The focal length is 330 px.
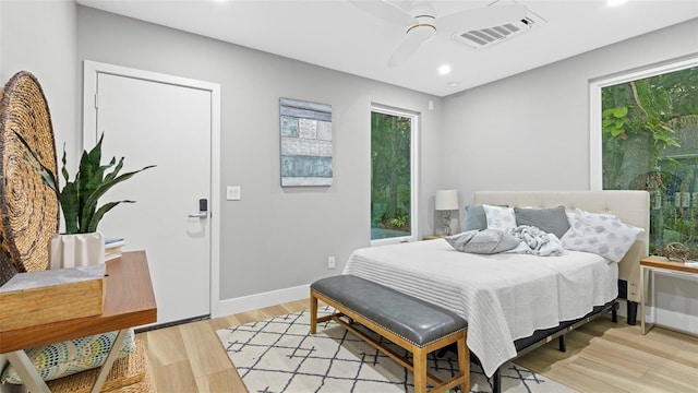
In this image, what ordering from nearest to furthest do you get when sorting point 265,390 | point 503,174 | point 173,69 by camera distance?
point 265,390 < point 173,69 < point 503,174

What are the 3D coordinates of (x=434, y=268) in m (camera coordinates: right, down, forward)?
(0.58, 0.49, 2.25)

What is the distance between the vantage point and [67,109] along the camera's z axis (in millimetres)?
2197

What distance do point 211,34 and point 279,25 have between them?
26.1 inches

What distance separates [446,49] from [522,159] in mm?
1629

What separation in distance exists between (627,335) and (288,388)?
106 inches

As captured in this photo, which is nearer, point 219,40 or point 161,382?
point 161,382

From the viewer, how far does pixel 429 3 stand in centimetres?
211

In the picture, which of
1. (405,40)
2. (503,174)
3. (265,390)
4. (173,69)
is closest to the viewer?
(265,390)

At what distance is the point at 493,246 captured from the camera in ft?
8.55

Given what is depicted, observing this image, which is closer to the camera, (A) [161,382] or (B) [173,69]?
(A) [161,382]

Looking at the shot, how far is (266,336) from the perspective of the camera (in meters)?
2.63

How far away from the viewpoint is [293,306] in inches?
132

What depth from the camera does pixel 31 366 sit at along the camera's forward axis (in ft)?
2.74

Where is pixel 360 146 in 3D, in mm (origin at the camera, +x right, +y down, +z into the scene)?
(140, -608, 4055)

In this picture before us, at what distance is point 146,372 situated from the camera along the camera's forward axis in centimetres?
117

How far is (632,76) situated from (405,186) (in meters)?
2.62

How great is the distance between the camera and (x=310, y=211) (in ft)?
11.9

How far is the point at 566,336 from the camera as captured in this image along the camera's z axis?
267 centimetres

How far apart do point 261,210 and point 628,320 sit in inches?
137

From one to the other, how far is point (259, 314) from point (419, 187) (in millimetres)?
2711

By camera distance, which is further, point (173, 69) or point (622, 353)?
point (173, 69)

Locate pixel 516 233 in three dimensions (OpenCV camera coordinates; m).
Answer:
(1.50, 0.33, 2.97)
